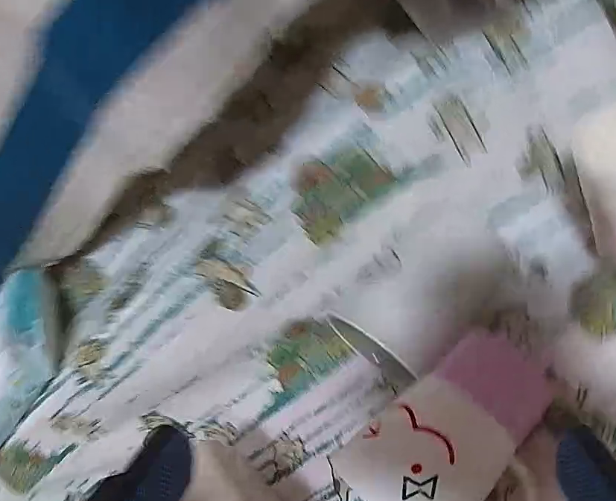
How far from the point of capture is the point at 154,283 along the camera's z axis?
1.065ft

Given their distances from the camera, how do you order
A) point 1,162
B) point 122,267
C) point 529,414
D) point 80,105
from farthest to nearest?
point 122,267 > point 1,162 > point 80,105 > point 529,414

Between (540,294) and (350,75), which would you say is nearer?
(540,294)

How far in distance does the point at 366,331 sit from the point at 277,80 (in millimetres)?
251

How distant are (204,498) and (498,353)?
8.30 inches

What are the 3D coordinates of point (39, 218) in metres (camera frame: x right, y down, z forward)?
(-0.216, -0.031, 0.321)

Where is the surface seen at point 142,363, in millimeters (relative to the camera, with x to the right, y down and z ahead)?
(-131, 84, 334)

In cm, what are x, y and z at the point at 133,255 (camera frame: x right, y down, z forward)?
(-15.3, 0.1, 38.1)

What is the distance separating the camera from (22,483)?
0.35 m

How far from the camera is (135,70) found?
22.3cm

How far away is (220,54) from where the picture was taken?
241 millimetres

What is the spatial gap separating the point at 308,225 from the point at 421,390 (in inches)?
5.67

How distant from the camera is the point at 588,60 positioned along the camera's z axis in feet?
0.98

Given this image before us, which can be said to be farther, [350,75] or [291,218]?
[350,75]

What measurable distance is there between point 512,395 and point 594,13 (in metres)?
0.31

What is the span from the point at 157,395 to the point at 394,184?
9.93 inches

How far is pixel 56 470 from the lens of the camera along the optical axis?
14.23 inches

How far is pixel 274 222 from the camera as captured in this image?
0.32m

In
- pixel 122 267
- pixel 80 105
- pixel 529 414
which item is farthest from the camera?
pixel 122 267

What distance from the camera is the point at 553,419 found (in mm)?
228

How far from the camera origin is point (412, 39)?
33.1 centimetres

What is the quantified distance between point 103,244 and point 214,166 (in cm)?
13.7

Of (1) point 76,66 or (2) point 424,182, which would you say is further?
(2) point 424,182
